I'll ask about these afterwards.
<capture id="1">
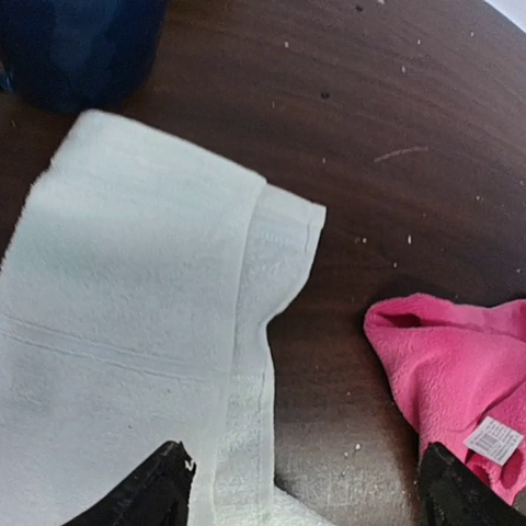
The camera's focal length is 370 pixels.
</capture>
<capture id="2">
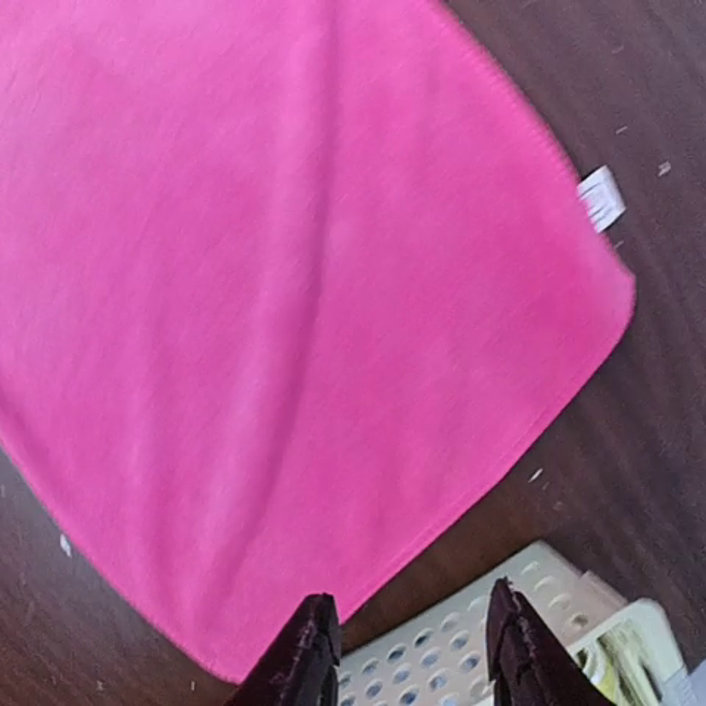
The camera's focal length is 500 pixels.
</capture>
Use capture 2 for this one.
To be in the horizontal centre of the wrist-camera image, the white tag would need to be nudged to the left.
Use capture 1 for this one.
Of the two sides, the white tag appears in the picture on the right.
